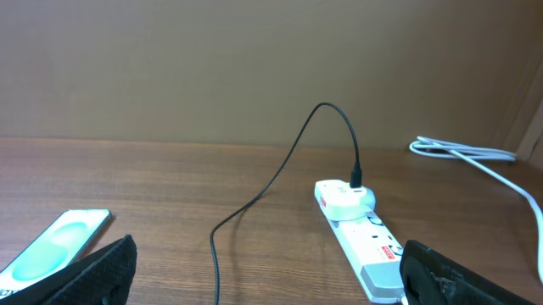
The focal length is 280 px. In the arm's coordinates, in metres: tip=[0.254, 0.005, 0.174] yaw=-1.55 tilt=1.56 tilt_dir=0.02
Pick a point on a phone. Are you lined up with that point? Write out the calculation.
Phone: at (63, 241)
Where the gripper would land if lowered vertically: below the image
Offset right in the image ~ -0.252 m
Offset up in the image ~ 0.188 m
Image right, in the arm's axes = (cos(yaw), sin(yaw)) = (cos(-1.55), sin(-1.55)) = (0.021, -1.000)
Image up, in the arm's axes = (-sin(yaw), cos(yaw)) = (1.000, 0.021)
Move = offset right * image right + offset up * image up = -0.252 * (0.021, -1.000) + 0.188 * (1.000, 0.021) = (0.183, 0.256) m
Target = tip + move = (0.254, 0.005) + (0.183, 0.256) = (0.437, 0.261) m
Length of the move = sqrt(0.183**2 + 0.256**2) = 0.315 m
Lined up (within 0.02 m)? 0.315 >= 0.02, so no
